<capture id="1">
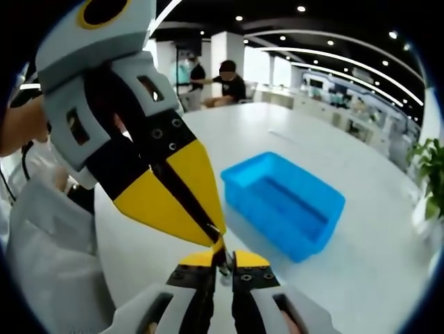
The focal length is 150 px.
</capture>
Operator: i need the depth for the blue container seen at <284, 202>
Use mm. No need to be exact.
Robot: The z-distance from the camera to the blue container seen at <284, 202> is 240 millimeters.
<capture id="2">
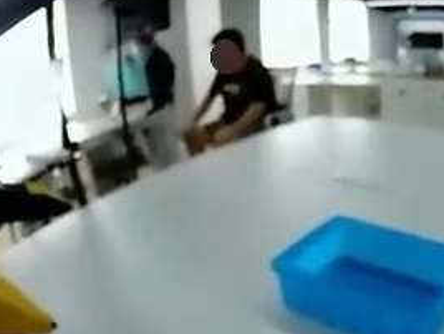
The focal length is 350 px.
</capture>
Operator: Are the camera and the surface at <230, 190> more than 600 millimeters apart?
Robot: yes
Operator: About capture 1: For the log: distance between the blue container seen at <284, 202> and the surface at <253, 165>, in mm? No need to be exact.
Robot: Straight-line distance, the blue container seen at <284, 202> to the surface at <253, 165>: 86 millimeters.
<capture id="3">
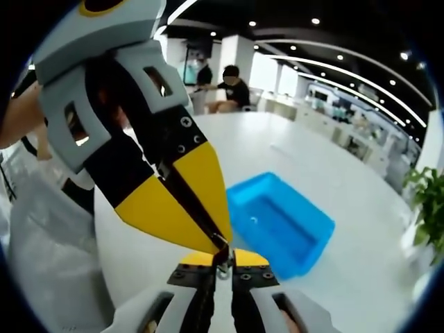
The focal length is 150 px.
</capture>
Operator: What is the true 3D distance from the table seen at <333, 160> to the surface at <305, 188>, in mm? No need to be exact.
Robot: distance from the table seen at <333, 160> to the surface at <305, 188> is roughly 347 millimeters
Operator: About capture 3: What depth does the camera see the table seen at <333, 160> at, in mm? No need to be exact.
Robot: From the lens, the table seen at <333, 160> is about 530 millimeters away.
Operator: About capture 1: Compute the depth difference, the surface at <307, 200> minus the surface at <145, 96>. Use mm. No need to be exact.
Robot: Along the depth axis, the surface at <307, 200> lies beyond the surface at <145, 96> by 167 millimeters.
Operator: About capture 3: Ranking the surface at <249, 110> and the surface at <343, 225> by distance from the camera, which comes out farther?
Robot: Of the surface at <249, 110> and the surface at <343, 225>, the one farther from the camera is the surface at <249, 110>.
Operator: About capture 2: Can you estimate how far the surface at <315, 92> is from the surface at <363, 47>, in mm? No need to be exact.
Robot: The surface at <363, 47> and the surface at <315, 92> are 2716 millimeters apart.
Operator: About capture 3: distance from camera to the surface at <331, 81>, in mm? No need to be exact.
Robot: The distance from the camera to the surface at <331, 81> is 3381 millimeters.
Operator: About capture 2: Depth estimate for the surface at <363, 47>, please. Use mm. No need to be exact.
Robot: Along the camera's viewing axis, the surface at <363, 47> is 5358 millimeters out.
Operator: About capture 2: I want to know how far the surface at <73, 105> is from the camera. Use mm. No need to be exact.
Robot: In camera coordinates, the surface at <73, 105> has a depth of 3694 millimeters.
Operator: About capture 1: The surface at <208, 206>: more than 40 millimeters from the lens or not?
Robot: yes
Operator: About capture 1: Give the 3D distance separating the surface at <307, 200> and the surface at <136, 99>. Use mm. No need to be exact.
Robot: A straight line from the surface at <307, 200> to the surface at <136, 99> would be 271 millimeters long.
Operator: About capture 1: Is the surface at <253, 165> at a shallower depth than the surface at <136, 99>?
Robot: no
